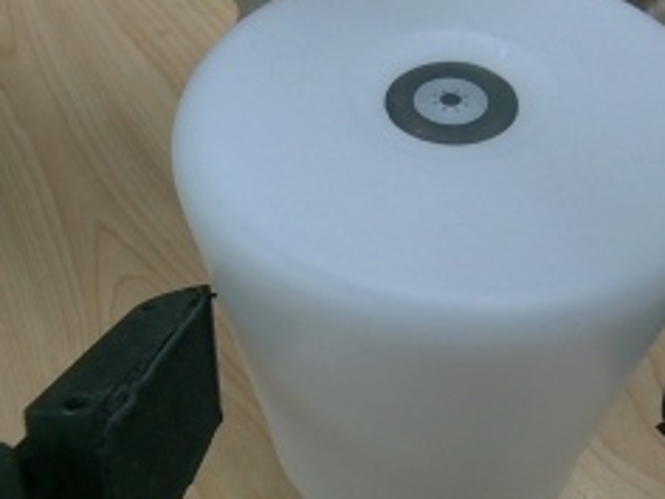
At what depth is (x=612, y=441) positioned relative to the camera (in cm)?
17.1

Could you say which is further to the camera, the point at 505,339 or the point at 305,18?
the point at 305,18

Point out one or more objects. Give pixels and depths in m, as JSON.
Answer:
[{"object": "white cylinder", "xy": [455, 269], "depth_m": 0.062}]

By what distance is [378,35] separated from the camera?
0.085m

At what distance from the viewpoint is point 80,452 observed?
0.064m

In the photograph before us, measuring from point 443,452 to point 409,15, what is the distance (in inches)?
2.65

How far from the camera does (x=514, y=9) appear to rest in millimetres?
85

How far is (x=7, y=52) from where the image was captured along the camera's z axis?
33.1 centimetres

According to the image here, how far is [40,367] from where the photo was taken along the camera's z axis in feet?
0.683

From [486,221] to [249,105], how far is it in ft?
0.111

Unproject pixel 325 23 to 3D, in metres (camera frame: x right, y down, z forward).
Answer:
(-0.001, -0.031, 0.087)

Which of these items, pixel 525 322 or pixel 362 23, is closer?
pixel 525 322

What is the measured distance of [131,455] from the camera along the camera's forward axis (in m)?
0.068

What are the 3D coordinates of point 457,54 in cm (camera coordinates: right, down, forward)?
(1.7, -2.6, 8.1)

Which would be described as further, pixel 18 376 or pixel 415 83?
pixel 18 376

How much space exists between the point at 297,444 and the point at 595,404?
53 mm

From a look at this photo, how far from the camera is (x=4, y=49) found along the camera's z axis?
33.2 centimetres

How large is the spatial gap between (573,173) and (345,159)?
0.026 meters
